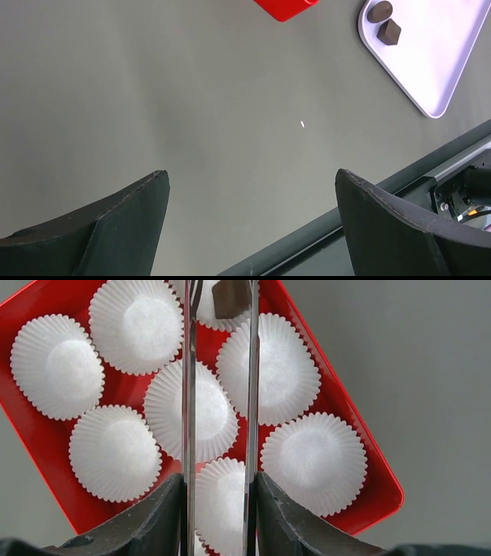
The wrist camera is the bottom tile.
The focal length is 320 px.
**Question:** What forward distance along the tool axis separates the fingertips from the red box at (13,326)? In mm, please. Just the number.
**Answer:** 131

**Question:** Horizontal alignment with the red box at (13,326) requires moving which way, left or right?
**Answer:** left

